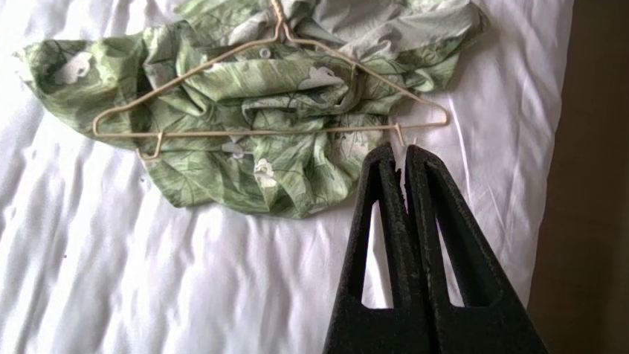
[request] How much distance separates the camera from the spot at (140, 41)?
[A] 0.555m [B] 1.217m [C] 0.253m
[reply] A
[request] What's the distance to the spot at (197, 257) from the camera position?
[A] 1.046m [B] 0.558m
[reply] B
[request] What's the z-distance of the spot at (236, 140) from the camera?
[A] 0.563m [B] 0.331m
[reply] A
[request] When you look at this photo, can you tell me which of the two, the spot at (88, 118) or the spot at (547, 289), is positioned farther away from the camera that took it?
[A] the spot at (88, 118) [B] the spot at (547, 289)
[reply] B
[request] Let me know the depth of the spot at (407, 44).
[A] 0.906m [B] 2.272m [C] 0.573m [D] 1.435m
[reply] C
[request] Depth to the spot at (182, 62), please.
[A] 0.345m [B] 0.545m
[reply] B
